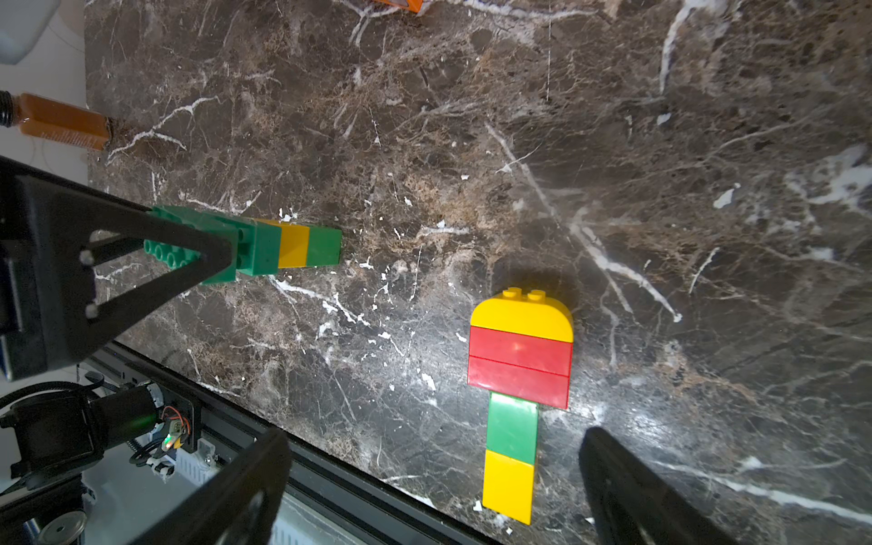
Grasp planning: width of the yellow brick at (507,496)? 3.2 centimetres
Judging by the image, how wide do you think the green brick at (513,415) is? 3.2 centimetres
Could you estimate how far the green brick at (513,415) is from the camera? 19.7 centimetres
